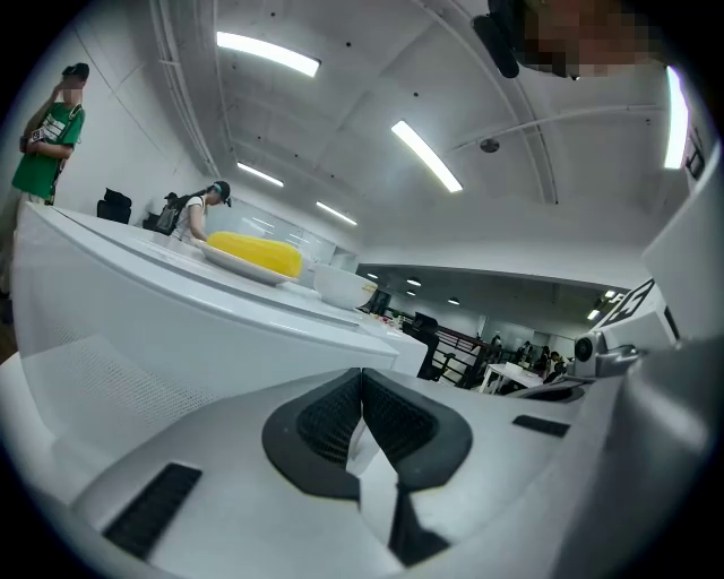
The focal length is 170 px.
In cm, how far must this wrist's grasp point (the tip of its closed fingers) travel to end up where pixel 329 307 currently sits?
11.4

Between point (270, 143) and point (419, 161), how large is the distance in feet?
11.659

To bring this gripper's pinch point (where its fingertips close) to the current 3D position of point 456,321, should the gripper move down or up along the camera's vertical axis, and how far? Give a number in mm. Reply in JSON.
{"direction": "down", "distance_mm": 1501}

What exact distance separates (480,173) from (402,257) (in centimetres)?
252.3

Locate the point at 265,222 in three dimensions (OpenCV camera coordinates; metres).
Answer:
(-2.712, -1.876, 4.367)

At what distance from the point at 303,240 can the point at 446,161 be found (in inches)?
162.85

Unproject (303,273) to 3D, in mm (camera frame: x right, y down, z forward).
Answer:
(-1664, -428, 4907)

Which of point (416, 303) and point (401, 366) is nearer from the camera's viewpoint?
point (401, 366)

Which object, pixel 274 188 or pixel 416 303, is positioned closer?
pixel 274 188

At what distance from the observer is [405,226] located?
4.418 meters

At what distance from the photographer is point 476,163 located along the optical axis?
2.142 meters

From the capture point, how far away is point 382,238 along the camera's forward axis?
508.3 cm

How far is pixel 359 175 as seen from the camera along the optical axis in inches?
148.64

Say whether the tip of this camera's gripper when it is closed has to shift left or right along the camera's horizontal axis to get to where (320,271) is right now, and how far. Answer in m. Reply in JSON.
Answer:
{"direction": "left", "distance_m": 0.061}

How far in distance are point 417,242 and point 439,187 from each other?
135.5 cm

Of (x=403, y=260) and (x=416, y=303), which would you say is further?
(x=416, y=303)

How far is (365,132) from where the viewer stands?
2429mm

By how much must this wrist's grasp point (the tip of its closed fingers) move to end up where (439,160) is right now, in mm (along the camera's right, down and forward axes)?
(914, -1538, 1502)

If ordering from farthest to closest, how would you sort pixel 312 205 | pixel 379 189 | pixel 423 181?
pixel 312 205
pixel 379 189
pixel 423 181

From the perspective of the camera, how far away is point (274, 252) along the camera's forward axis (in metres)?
0.198

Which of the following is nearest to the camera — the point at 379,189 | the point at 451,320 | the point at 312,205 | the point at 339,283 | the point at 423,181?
the point at 339,283

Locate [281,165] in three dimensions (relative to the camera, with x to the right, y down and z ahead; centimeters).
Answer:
(-219.6, -340.3, 392.7)

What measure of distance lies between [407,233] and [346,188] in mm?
2165

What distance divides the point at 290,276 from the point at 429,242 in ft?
13.113

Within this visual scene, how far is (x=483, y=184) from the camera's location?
246.5 cm

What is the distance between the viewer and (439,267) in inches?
132.10

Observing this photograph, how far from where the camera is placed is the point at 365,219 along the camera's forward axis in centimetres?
551.1
